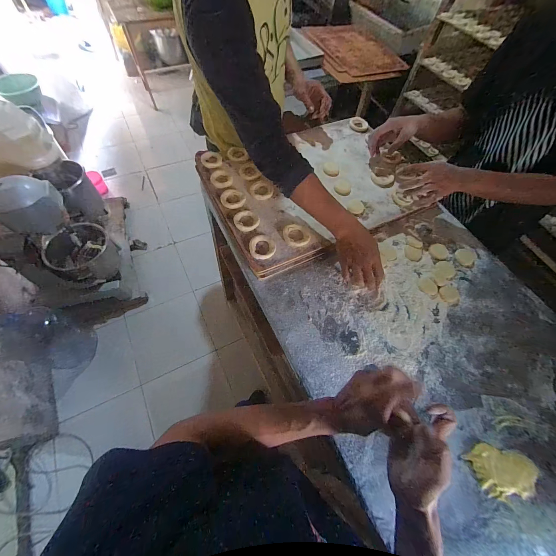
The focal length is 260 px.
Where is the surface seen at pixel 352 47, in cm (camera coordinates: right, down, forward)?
(54.8, -170.4, 189.6)

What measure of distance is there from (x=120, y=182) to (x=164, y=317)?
1305 mm

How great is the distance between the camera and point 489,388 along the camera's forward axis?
54.1 centimetres

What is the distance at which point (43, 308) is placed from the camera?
1229 mm

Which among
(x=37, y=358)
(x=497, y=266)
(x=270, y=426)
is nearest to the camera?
(x=270, y=426)

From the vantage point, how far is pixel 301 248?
63.3 cm

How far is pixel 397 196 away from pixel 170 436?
777mm

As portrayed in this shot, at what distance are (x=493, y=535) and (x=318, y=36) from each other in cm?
276.9

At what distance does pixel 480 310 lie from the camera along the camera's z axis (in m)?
0.62

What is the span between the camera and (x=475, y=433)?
0.50 m

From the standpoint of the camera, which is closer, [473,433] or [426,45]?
[473,433]

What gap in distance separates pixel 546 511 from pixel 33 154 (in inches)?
79.00

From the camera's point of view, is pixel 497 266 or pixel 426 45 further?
pixel 426 45

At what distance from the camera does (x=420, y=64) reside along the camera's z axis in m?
1.81

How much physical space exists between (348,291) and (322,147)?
0.51m

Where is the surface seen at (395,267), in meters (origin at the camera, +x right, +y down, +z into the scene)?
(0.307, -0.029, 0.671)

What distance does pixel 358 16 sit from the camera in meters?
1.93

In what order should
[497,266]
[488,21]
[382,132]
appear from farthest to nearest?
[488,21] → [382,132] → [497,266]

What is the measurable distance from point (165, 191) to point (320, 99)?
167.0cm

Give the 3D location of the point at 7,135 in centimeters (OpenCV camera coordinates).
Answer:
(-116.1, -61.4, 110.1)

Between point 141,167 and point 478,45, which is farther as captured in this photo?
point 141,167

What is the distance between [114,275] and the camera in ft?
4.83

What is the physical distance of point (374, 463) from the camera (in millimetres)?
456
